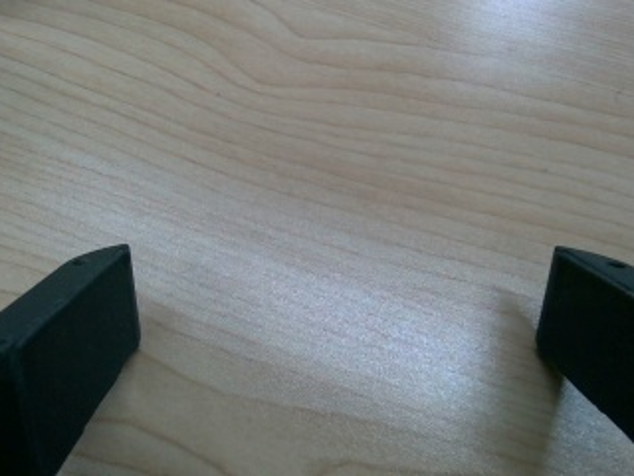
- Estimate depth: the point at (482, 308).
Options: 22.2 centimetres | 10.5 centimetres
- 10.5 centimetres
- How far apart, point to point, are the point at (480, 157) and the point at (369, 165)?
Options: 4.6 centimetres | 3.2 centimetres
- 3.2 centimetres
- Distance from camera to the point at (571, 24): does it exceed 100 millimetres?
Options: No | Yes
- Yes
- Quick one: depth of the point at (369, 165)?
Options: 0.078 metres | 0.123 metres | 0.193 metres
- 0.123 metres
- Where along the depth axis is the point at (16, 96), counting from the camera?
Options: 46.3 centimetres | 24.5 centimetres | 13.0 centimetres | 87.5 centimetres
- 13.0 centimetres
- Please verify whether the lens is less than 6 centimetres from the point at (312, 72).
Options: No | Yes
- No
